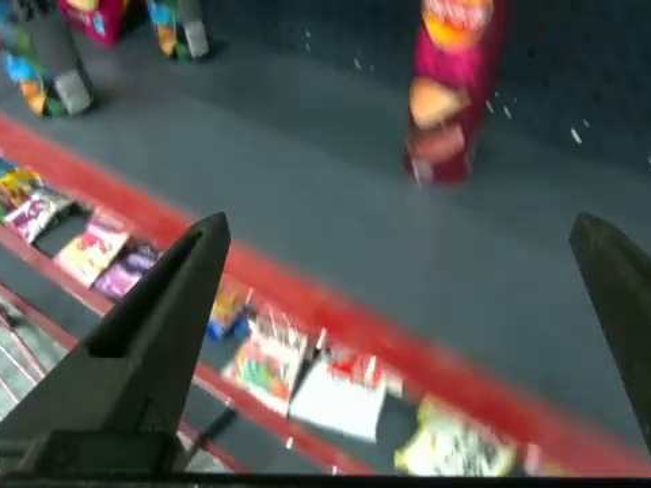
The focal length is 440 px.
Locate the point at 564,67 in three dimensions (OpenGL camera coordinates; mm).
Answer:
(229, 169, -405)

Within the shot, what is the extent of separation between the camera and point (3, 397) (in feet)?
4.117

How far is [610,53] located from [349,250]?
11.64 inches

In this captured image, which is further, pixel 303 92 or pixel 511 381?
pixel 303 92

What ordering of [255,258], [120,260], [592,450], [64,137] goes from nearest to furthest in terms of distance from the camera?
[592,450]
[255,258]
[64,137]
[120,260]

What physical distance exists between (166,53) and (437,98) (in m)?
0.370

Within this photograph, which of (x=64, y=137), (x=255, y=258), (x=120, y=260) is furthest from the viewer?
(x=120, y=260)

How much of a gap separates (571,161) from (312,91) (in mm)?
291

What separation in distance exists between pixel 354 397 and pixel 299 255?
1.267 feet

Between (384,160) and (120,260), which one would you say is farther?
(120,260)

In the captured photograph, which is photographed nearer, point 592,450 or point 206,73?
point 592,450

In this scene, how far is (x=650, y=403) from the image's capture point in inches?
3.37

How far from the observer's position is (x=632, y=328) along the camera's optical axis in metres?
0.093

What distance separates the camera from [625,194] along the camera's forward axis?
39.8 cm

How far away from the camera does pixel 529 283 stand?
0.328 meters

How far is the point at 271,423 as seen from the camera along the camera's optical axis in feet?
2.226

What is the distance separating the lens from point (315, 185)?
0.402m

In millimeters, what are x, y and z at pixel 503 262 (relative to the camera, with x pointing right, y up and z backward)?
(142, -15, -342)

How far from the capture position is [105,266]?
34.14 inches

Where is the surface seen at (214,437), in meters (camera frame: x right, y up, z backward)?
(-0.254, -0.451, -1.060)

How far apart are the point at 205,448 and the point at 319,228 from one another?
2.926ft

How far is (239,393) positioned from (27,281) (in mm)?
981

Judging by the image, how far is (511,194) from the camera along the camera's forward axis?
394mm
